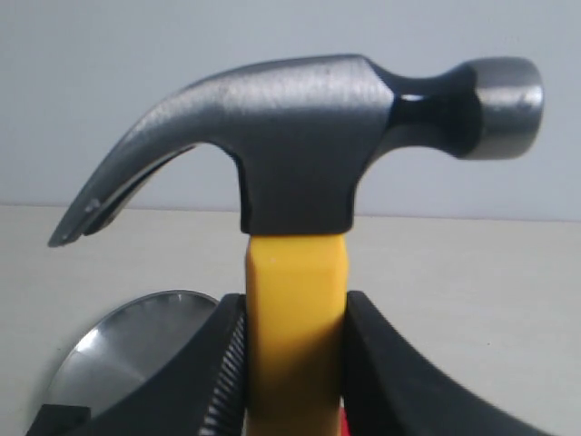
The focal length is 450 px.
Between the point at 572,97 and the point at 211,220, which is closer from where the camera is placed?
the point at 572,97

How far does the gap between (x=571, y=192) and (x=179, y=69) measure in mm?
441

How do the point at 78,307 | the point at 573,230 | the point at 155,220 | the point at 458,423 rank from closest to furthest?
the point at 458,423 → the point at 573,230 → the point at 78,307 → the point at 155,220

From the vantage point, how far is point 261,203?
97 millimetres

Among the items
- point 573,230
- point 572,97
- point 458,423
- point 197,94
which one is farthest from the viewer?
point 573,230

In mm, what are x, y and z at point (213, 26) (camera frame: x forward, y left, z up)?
(464, 78, 179)

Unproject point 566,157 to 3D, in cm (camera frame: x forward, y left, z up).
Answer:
(43.9, -26.9, 4.1)

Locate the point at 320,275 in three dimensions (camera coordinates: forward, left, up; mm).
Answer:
(99, -7, -17)

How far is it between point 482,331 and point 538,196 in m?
0.164

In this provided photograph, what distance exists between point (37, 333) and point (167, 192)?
0.239 m

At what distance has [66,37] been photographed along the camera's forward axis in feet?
1.720

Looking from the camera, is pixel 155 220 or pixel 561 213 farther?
pixel 155 220

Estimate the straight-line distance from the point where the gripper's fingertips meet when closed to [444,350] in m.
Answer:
0.339

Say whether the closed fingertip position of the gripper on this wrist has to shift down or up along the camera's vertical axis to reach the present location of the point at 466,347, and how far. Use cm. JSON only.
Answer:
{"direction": "down", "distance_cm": 10.0}

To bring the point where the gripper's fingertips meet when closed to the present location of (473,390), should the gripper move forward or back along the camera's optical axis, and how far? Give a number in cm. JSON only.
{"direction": "forward", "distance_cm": 25.9}

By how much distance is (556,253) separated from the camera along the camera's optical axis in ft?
1.525

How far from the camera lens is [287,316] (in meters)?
0.100

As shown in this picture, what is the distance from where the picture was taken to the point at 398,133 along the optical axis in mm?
96

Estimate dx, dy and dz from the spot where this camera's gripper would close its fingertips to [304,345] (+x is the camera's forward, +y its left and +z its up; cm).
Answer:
(-1.9, -0.2, 0.1)

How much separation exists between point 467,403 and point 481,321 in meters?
0.396

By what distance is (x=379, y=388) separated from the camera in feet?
0.248

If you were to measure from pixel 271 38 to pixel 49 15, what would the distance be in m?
0.265

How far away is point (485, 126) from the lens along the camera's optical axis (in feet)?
0.305

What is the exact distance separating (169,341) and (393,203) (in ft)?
0.985

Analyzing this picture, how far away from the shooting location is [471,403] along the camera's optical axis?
0.229 feet

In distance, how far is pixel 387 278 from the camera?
48.8cm

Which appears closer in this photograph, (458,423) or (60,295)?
(458,423)
